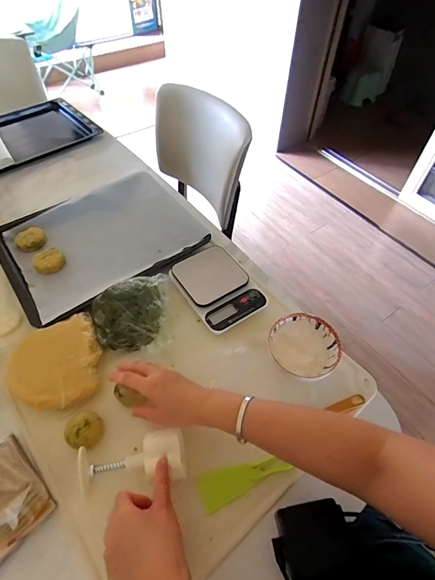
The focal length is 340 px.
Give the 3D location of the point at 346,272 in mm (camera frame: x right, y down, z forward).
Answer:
(649, -86, 1694)

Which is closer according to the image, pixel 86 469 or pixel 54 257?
pixel 86 469

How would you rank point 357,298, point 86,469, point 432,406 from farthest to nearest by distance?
point 357,298, point 432,406, point 86,469

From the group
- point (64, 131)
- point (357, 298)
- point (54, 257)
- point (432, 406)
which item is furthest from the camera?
point (357, 298)

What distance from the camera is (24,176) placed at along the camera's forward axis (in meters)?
0.93

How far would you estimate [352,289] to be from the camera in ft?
5.31

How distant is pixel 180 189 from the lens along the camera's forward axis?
1.29m

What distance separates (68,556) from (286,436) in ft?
1.04

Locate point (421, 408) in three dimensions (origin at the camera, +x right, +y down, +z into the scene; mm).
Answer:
(766, 445, 1262)

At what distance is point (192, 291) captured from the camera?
639 millimetres

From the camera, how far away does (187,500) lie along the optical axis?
1.512ft

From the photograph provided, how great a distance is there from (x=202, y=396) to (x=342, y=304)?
125.3cm

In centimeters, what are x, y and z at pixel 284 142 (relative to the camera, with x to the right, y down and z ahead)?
(47.2, -104.2, 238.2)

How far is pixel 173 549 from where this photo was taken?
36.2 centimetres

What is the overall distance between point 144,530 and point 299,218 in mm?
1756

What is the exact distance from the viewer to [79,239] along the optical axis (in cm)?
75.5

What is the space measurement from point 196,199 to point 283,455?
3.405ft

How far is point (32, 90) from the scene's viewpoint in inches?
54.12

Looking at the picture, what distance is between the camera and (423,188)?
185.4cm

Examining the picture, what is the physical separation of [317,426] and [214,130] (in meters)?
0.92

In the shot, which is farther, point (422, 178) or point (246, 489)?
point (422, 178)

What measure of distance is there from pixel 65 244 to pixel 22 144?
49.2 centimetres
